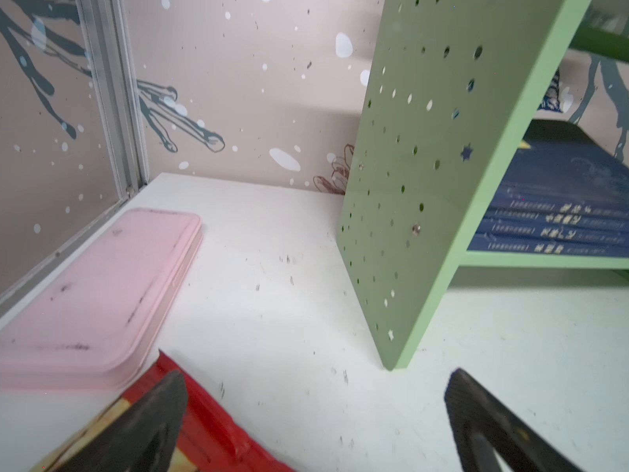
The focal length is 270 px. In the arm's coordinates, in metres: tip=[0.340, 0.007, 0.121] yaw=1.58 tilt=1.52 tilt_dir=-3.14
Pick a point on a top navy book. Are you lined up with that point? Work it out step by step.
Top navy book: pixel (564, 176)
Going straight down, the gripper lands: below the image
Offset right in the image ~ 0.183 m
Offset up in the image ~ 0.131 m
Image right, in the arm's axes = (cos(yaw), sin(yaw)) = (cos(1.58), sin(1.58)) = (-0.009, 1.000)
Image up, in the arm's axes = (-sin(yaw), cos(yaw)) = (-1.000, -0.009)
Move = offset right * image right + offset up * image up = 0.183 * (-0.009, 1.000) + 0.131 * (-1.000, -0.009) = (-0.133, 0.182) m
Target = tip + move = (0.340, 0.007) + (-0.133, 0.182) = (0.207, 0.189) m
Distance to move = sqrt((-0.133)**2 + 0.182**2) = 0.225 m
Lined up (within 0.02 m)? 0.225 >= 0.02, so no
